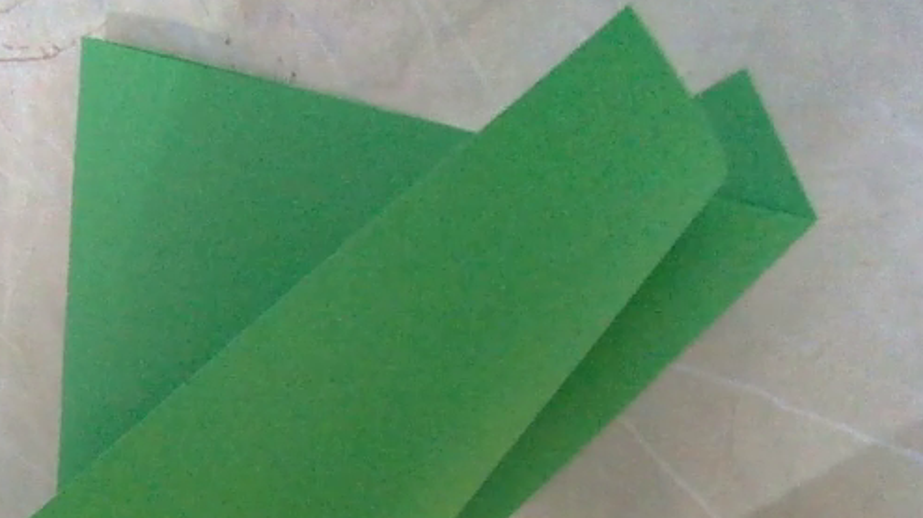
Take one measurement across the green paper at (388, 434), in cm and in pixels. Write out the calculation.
Real span: about 2.8 cm
Edge pixels: (272, 308), (458, 509)
Span in pixels = sqrt((458 - 272)^2 + (509 - 308)^2) = 274 px
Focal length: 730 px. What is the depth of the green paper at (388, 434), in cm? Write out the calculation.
Distance from the camera = focal length * real span / span in pixels = 730 * 2.8 / 274 = 7.5 cm
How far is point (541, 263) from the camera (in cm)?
6.6
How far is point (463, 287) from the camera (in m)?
0.068
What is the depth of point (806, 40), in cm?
6.5
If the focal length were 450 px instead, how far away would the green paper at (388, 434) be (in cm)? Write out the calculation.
Distance from the camera = focal length * real span / span in pixels = 450 * 2.8 / 274 = 4.6 cm
